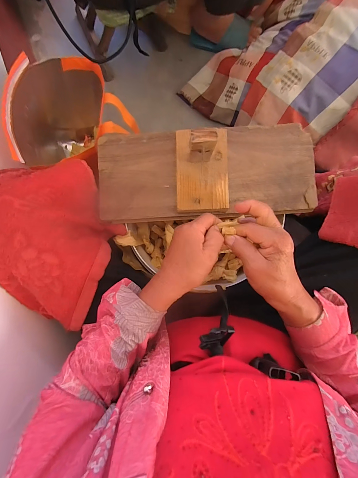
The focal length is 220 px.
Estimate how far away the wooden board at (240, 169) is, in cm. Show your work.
Endpoints: (99, 180), (314, 168)
Actual size ~ 38.3 cm
Apparent size = sqrt((314 - 99)**2 + (180 - 168)**2) = 215 px
Depth = focal length * actual size / apparent size = 220 * 38.3 / 215 = 39.2 cm
